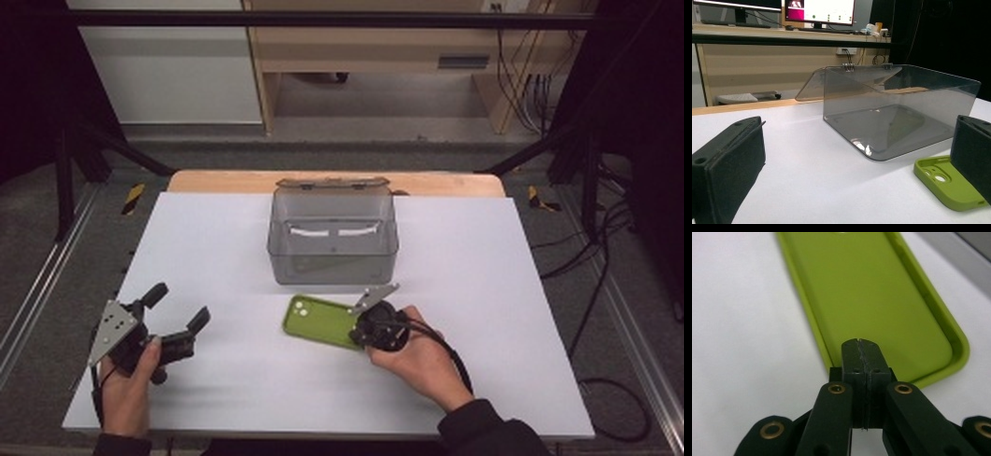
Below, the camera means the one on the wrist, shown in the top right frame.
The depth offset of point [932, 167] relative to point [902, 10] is -1125 mm.
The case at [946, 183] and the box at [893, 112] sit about 107 mm from each other.
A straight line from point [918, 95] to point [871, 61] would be 1585 mm long.
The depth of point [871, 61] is 1780 mm.
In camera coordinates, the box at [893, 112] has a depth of 250 mm.
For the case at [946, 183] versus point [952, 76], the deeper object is point [952, 76].
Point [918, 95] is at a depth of 261 mm.
